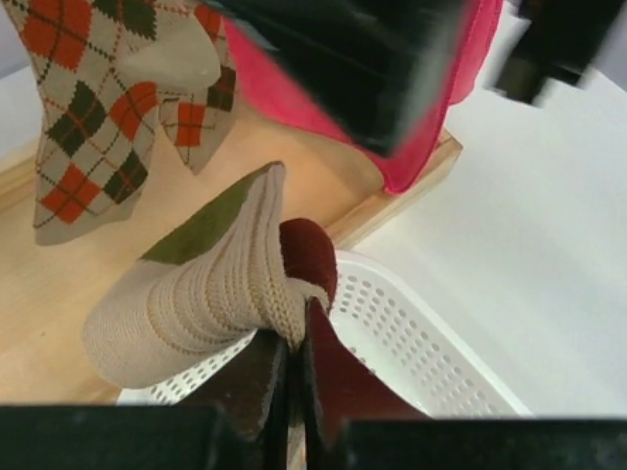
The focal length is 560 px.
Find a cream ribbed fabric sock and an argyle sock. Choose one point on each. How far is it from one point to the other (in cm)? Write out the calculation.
Cream ribbed fabric sock: at (212, 284), depth ~ 13.2 cm
Argyle sock: at (130, 55), depth ~ 26.7 cm
Difference across the image ~ 11.7 cm
Depth difference = 26.7 - 13.2 = 13.5 cm
Distance = sqrt(difference across the image**2 + depth difference**2) = sqrt(11.7**2 + 13.5**2) = 17.9 cm
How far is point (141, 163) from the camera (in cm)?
36.2
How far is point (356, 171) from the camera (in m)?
0.553
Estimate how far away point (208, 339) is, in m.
0.142
